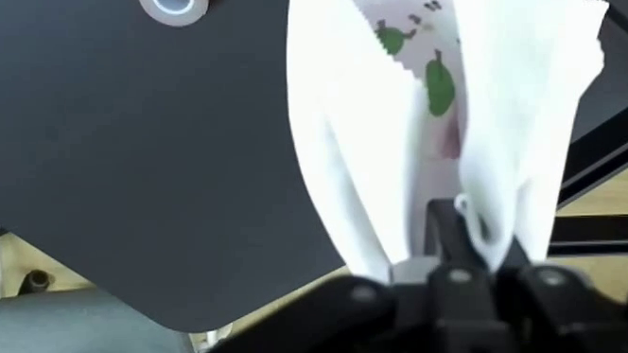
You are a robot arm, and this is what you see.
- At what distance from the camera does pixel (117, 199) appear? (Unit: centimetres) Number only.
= 70.8
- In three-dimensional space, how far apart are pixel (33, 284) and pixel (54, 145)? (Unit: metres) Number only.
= 1.352
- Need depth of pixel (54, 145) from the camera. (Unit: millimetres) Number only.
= 659
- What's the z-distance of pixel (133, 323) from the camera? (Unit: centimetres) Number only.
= 141.1
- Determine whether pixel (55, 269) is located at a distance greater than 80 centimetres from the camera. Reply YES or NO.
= YES.
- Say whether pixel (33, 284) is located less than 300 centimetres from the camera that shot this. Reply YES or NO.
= YES.
